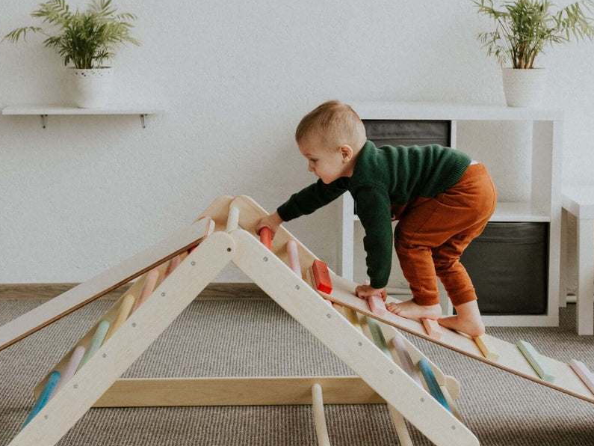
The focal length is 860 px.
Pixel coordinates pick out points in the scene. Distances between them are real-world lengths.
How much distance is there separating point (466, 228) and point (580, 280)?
1035 mm

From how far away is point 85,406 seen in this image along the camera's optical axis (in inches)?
78.7

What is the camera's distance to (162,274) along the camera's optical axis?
2363 mm

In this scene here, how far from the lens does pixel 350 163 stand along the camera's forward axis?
2.29 metres

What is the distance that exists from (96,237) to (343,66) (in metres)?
1.29

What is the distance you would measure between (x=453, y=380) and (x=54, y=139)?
2018 mm

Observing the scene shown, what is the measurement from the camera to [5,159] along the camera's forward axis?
12.0 feet

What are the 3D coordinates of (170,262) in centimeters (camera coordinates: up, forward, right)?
(-11, 237, -35)

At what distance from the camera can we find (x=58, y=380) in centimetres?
218

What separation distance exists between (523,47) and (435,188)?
4.13ft

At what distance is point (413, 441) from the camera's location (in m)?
2.30

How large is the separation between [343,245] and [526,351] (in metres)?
1.10

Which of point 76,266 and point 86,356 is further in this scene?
point 76,266

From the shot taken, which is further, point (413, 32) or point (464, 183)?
point (413, 32)

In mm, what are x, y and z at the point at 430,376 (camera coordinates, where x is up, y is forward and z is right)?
(-394, 2258, 346)

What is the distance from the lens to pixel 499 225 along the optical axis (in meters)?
3.32

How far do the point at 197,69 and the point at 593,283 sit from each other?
1815 millimetres

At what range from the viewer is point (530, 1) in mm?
3497

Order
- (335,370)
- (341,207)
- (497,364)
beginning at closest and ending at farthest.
(497,364)
(335,370)
(341,207)

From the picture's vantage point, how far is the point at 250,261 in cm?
199

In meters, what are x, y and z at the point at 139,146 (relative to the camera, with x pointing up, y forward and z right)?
(0.33, 3.65, -0.67)

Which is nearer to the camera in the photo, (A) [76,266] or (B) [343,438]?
(B) [343,438]

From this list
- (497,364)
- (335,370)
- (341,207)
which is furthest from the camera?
(341,207)
